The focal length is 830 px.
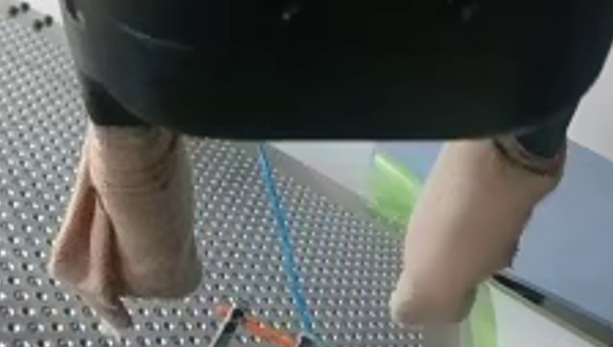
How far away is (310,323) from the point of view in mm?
653

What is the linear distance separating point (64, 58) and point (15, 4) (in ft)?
0.378

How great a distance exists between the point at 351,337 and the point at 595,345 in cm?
40.0

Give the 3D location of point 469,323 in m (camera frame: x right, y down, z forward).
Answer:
(0.158, 0.147, 0.813)

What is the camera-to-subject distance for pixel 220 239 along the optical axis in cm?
70.1

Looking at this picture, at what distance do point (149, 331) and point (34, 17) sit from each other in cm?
50.3

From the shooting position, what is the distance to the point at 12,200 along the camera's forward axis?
0.589m

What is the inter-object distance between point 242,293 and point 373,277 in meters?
0.188

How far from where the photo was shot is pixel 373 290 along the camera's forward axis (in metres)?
0.766

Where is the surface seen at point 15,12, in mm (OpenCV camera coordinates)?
(-316, -175, 898)

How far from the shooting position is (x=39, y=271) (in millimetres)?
534

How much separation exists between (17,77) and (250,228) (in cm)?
25.8

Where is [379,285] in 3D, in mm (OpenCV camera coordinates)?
(68, 106, 784)

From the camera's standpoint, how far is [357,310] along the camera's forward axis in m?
0.717

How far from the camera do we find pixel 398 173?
1.005 m

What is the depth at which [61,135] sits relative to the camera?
71.6 cm

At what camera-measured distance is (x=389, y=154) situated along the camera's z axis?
1.050 m
